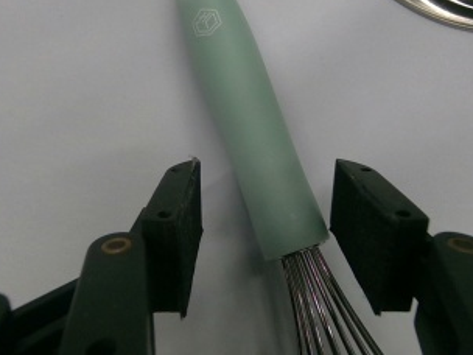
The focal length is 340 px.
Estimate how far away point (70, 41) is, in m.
0.14
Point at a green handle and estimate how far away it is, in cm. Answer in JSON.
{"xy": [279, 196], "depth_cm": 10.5}
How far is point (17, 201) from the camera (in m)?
0.12
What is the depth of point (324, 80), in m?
0.14
